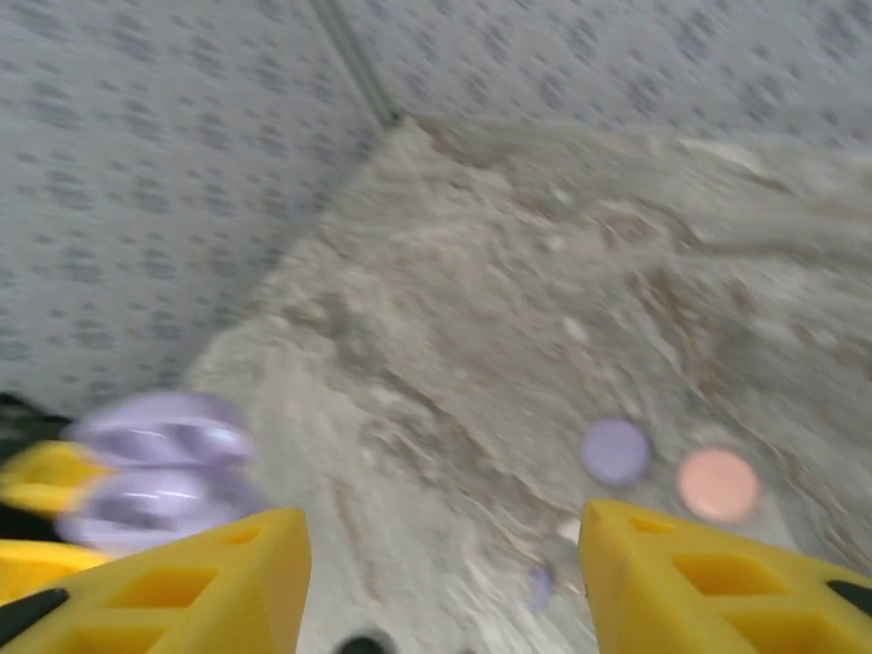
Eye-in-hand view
Seen from the wrist camera, if a straight sideways move brings the gripper against the lilac disc at x=616, y=448, which side of the lilac disc at x=616, y=448, right or left, gets touched?
(A) left (B) right
(A) left
To place a caption next to the pink disc at x=718, y=484 inside the gap between the pink disc at x=718, y=484 and the gripper, should it sit to the right or left of the pink disc at x=718, y=484?
(A) right (B) left
(B) left
Moving the lilac charging case at x=177, y=448 the least distance sideways to touch a side border, which border, left or right, would it touch?
(A) right (B) left
(B) left
Would pushing the lilac disc at x=616, y=448 toward the gripper mean moving it leftward in the camera's view?
(A) yes (B) no
(A) yes
